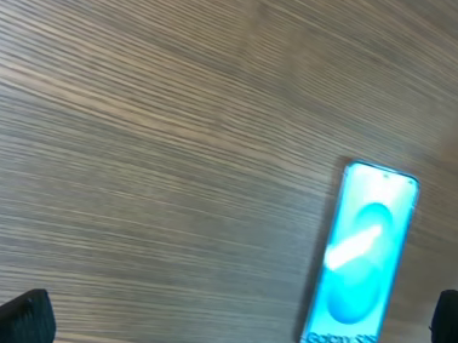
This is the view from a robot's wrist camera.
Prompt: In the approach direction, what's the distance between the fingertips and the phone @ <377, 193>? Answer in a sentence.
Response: Counting only the direction the gripper points, the phone @ <377, 193> is ahead of the jaw tips by 18 cm.

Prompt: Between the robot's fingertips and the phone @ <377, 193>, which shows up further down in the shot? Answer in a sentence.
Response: In the shot, the robot's fingertips appear further down.

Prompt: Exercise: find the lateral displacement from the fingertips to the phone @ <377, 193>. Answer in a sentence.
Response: The lateral move that lines the hand up with the phone @ <377, 193> is 10 cm right.

